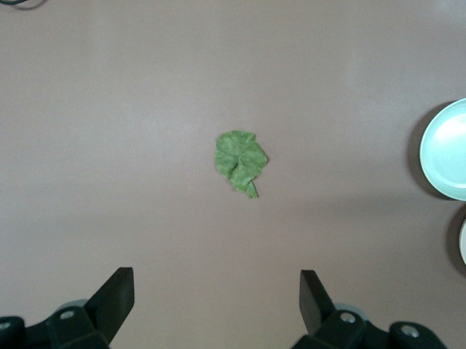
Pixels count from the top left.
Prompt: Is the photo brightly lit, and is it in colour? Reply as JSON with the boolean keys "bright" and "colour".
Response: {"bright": true, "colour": true}

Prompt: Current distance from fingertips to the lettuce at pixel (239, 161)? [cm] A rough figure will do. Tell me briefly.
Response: The gap between the jaw tips and the lettuce at pixel (239, 161) is about 44 centimeters.

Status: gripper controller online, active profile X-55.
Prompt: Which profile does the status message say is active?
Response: Profile X-55

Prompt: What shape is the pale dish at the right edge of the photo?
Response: Round, partly cut off

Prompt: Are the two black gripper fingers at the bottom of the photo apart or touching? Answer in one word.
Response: Apart

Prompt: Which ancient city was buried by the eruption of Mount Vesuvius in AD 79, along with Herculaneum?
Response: Pompeii

